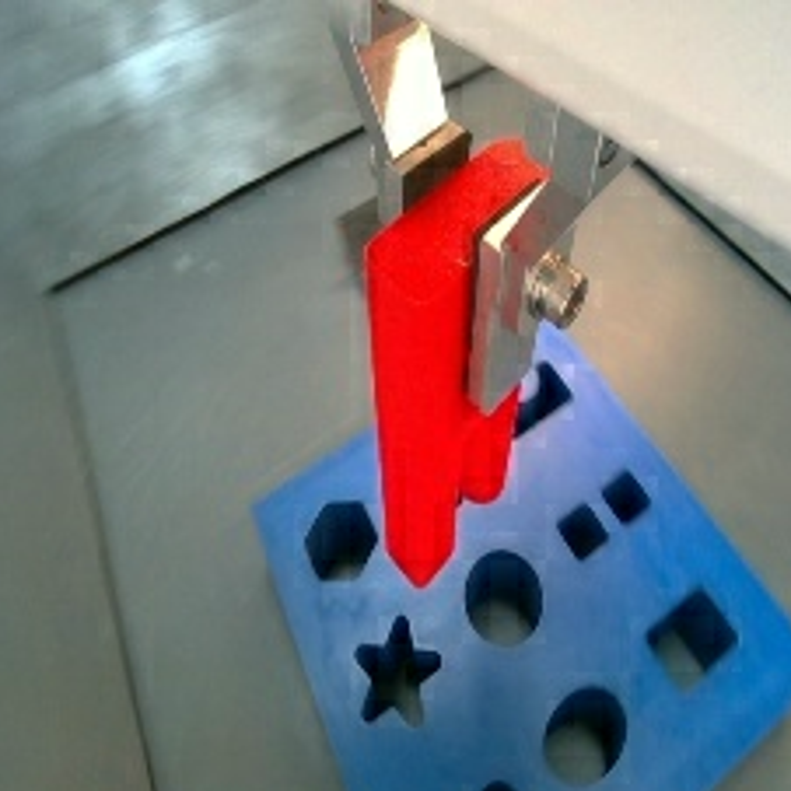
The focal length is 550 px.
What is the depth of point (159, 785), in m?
0.317
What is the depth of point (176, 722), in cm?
33.2
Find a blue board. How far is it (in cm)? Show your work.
Position in the image: (589, 659)
Endpoints: (340, 768), (692, 497)
Apparent size = √((692 - 340)² + (768 - 497)²) = 444 px
Real size ≈ 22.6 cm
Distance from the camera = focal length · real size / apparent size = 550 · 22.6 / 444 = 28.0 cm
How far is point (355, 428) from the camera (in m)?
0.420
